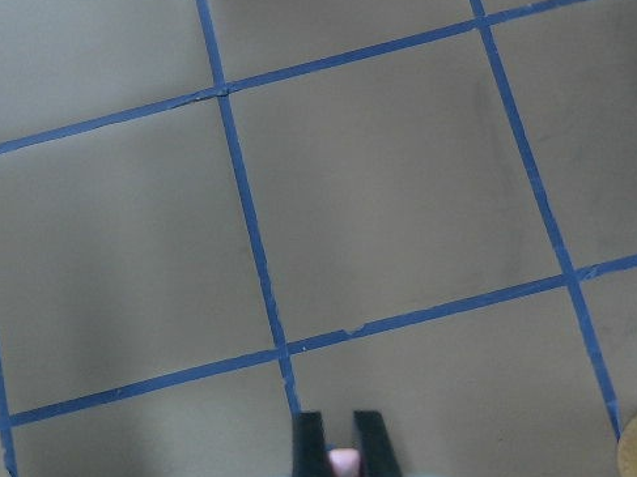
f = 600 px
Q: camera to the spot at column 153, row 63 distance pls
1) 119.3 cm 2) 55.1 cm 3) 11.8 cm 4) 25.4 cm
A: 2
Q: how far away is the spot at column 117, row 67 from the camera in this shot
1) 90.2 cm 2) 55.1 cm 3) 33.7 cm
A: 2
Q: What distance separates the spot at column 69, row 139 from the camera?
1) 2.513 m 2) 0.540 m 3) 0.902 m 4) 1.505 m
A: 2
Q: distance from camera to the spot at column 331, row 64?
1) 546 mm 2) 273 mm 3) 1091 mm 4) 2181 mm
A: 1
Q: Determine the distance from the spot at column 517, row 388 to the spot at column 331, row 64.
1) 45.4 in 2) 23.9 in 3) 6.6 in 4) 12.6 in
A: 4
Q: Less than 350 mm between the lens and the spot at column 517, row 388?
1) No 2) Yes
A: 1
